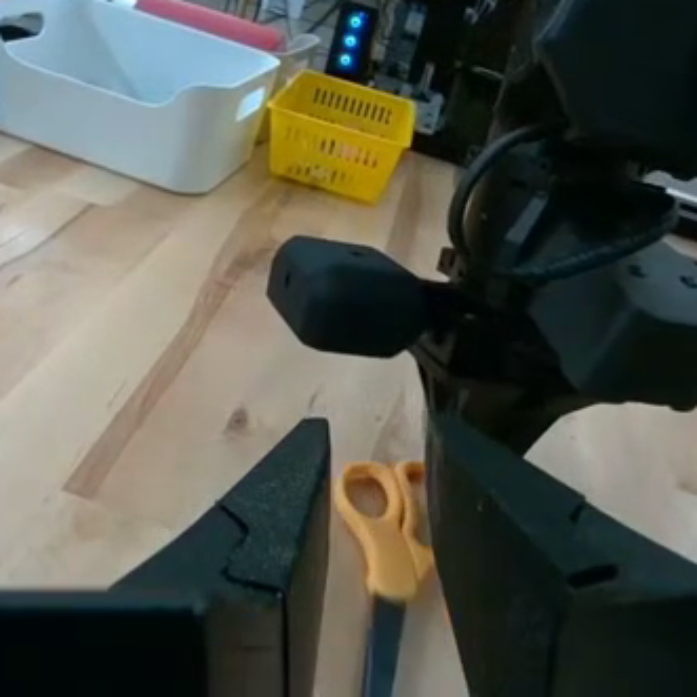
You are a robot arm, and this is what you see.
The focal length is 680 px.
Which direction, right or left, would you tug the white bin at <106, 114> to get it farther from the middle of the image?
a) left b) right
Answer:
a) left
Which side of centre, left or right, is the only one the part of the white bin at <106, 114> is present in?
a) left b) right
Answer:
a) left
